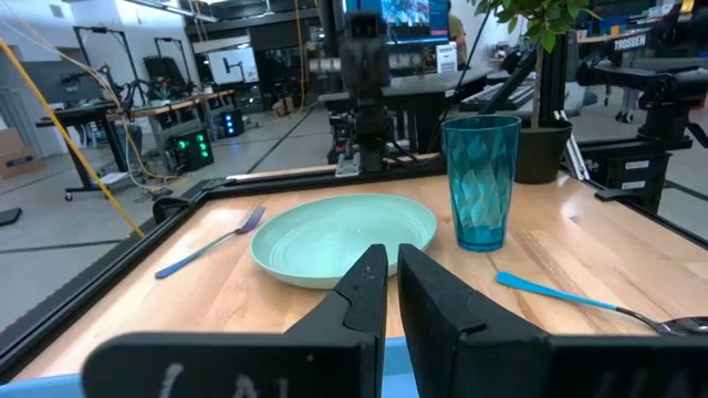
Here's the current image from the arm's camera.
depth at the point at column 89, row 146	4523 millimeters.
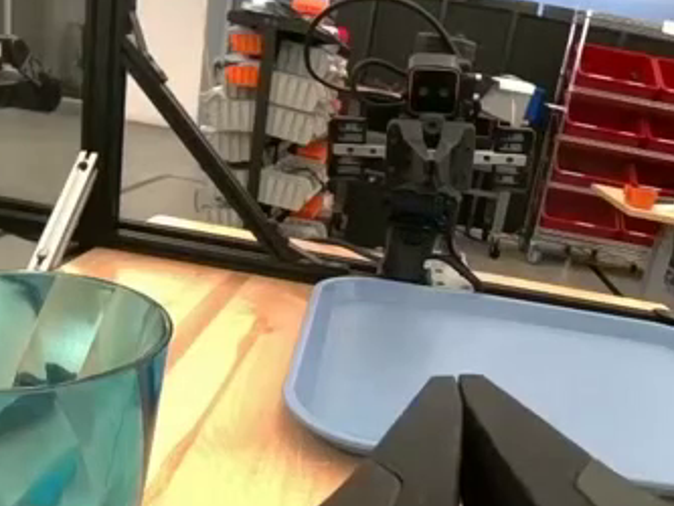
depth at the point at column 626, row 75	3929 millimeters.
